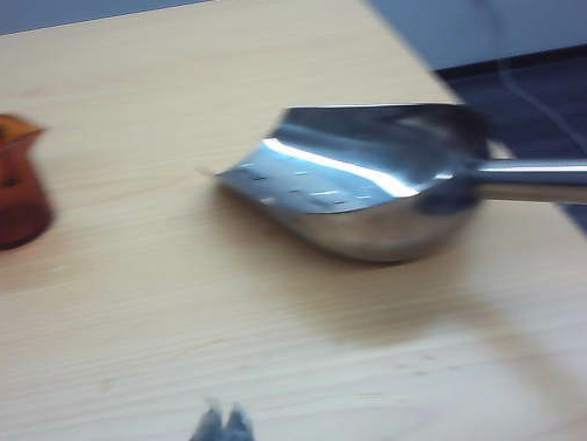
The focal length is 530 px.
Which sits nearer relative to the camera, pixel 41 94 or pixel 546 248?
pixel 546 248

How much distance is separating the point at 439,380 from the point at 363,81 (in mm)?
288

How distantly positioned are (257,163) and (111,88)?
0.21 m

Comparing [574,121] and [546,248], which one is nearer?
[546,248]

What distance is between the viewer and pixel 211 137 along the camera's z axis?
399 mm

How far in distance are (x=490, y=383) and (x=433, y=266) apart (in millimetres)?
70

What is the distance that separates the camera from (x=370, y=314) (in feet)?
0.84

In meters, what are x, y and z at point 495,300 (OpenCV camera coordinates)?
(0.096, 0.038, 0.258)

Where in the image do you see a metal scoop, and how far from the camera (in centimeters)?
(361, 181), 31.7 centimeters

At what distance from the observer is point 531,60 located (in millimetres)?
1986

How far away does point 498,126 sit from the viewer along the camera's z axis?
1.73 m

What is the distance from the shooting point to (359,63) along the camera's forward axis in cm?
47.6

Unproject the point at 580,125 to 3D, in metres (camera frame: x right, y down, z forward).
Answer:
(0.894, -0.296, 1.694)

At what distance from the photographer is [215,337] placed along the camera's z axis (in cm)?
25.3

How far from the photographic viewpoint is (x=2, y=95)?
491 mm

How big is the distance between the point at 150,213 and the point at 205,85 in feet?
0.58

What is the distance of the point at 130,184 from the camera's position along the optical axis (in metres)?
0.36

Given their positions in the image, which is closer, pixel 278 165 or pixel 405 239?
pixel 405 239
